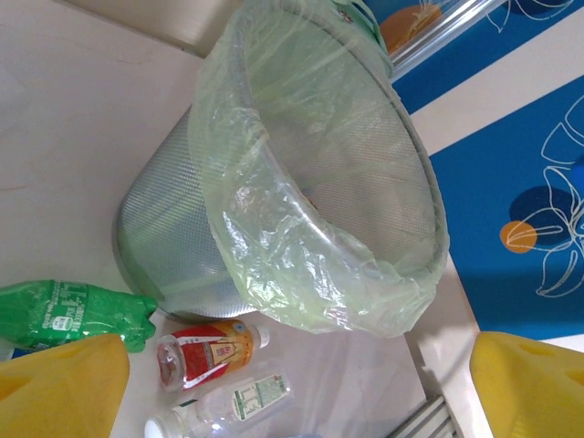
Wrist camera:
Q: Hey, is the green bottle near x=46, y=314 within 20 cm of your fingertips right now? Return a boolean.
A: false
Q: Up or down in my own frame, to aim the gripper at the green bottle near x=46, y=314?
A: down
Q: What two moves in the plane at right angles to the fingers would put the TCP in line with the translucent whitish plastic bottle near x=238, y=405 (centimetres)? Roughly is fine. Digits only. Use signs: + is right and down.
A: [-6, +26]
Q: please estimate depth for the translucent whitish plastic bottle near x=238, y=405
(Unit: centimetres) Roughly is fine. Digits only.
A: 37
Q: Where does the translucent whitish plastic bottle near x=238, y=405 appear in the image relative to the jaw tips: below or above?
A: below
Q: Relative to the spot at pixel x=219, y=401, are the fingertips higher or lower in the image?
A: higher
